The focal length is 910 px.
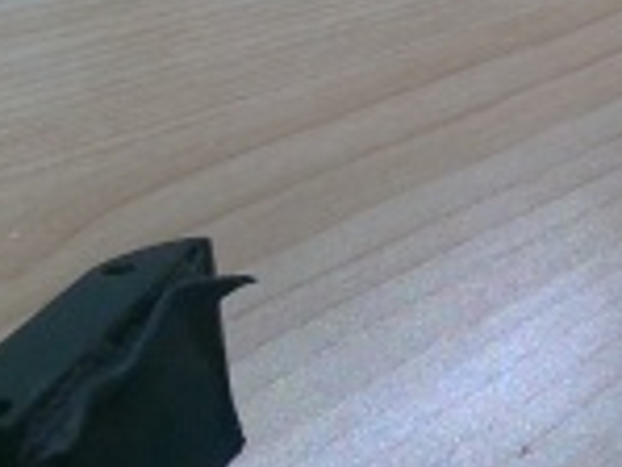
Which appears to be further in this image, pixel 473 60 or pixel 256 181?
pixel 473 60

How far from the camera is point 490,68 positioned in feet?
0.644

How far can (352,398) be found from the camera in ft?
0.493

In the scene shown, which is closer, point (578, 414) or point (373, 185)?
point (578, 414)

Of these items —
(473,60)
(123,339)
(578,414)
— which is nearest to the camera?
(123,339)

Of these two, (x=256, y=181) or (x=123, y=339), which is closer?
(x=123, y=339)

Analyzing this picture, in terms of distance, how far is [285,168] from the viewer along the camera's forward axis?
0.586ft

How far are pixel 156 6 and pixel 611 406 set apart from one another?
12.4 centimetres

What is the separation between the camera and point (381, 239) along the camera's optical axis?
0.169 meters

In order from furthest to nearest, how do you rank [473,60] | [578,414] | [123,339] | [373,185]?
[473,60] → [373,185] → [578,414] → [123,339]

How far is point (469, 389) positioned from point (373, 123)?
0.201 feet

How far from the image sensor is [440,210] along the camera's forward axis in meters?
0.173

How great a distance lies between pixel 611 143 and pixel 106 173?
99 mm

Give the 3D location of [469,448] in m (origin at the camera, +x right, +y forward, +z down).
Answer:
(0.026, 0.145, 0.035)

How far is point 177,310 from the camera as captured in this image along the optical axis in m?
0.095

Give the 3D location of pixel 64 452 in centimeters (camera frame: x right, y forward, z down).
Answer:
(-1.8, 7.4, 1.7)

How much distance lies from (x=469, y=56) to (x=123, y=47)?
0.230 ft

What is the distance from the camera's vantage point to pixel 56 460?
0.074 m

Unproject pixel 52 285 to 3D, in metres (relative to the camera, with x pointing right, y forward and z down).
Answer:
(-0.041, 0.163, 0.009)

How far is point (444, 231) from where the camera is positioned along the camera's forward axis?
17.1 cm

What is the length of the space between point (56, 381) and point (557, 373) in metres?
0.098

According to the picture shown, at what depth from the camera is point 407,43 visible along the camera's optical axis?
20.0 centimetres

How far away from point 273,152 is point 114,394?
10.3 cm
